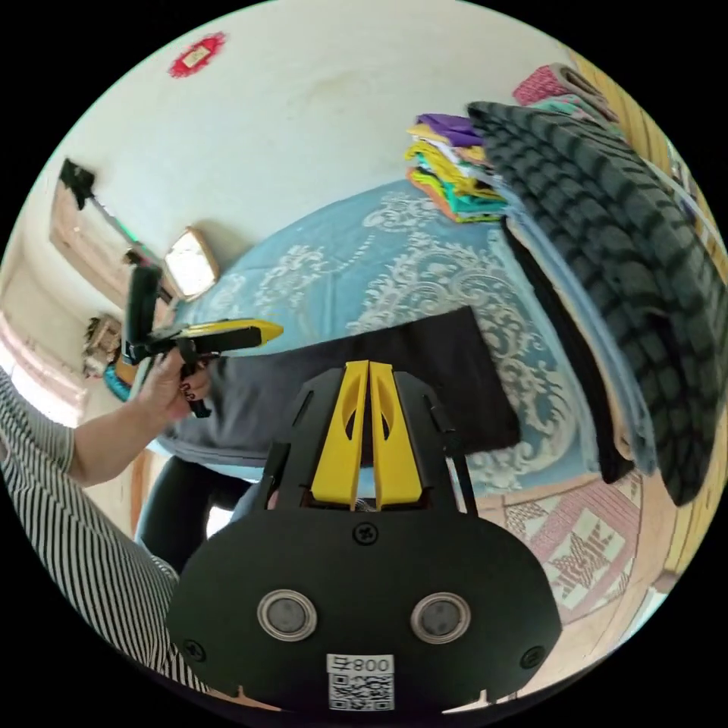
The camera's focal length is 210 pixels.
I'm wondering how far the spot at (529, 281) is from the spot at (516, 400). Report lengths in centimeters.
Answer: 17.9 centimeters.
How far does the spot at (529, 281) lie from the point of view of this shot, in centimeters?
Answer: 24.6 centimeters.
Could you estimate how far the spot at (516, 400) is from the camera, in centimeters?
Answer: 22.5 centimeters.
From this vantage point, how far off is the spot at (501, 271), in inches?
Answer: 12.0 inches.
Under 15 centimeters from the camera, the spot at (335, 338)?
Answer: Nope.
